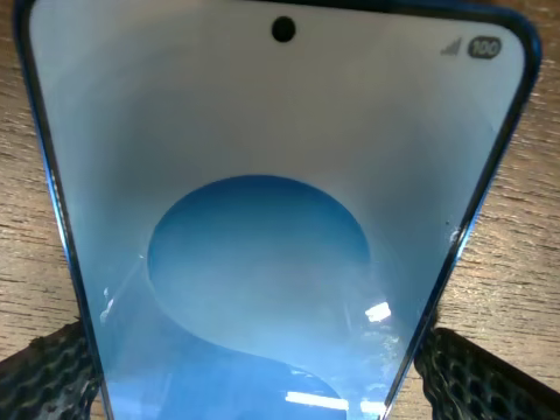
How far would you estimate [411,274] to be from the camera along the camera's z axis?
3.25 inches

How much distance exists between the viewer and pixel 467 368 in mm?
82

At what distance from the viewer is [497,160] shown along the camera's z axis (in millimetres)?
72

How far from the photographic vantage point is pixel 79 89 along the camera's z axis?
62 millimetres

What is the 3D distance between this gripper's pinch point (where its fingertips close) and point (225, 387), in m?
0.015

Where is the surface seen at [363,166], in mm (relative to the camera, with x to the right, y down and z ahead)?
(15, -8, 70)

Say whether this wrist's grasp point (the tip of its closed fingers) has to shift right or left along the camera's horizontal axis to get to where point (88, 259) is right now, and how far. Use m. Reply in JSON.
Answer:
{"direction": "left", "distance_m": 0.036}

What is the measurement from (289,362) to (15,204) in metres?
0.070

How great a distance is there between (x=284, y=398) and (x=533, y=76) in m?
0.090

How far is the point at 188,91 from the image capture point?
6.2 cm

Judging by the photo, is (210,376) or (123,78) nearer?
(123,78)

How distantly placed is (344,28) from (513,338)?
3.58 inches

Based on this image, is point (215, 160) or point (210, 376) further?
point (210, 376)

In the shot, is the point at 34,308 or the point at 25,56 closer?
the point at 25,56

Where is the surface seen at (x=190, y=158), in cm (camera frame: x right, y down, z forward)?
(-1.6, -0.9, 6.8)

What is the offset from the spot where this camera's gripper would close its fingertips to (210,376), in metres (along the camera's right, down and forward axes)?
(-0.013, 0.007, -0.002)

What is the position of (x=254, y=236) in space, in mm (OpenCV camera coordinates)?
(-5, 5, 75)

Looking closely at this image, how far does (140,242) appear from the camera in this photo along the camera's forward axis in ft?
0.247

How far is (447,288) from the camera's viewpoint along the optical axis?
0.296 ft

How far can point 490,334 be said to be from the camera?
100 mm

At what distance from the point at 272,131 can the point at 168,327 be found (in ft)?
0.167

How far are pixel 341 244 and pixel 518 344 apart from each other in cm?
6.4

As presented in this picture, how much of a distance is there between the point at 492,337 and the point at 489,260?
27mm

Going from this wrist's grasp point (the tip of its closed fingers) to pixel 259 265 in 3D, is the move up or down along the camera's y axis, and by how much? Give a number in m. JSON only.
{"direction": "up", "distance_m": 0.022}

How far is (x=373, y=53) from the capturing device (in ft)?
0.200
